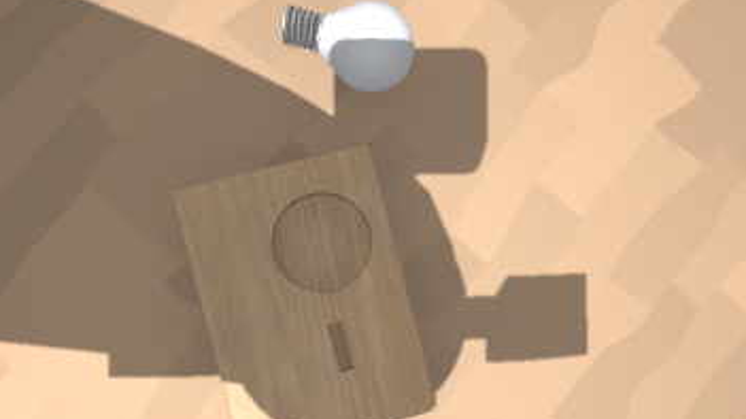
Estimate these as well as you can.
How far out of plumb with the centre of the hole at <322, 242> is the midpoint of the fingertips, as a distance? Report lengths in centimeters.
6
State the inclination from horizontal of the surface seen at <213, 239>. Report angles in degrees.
0
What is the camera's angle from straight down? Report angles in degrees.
8
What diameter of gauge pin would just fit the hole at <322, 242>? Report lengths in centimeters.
4
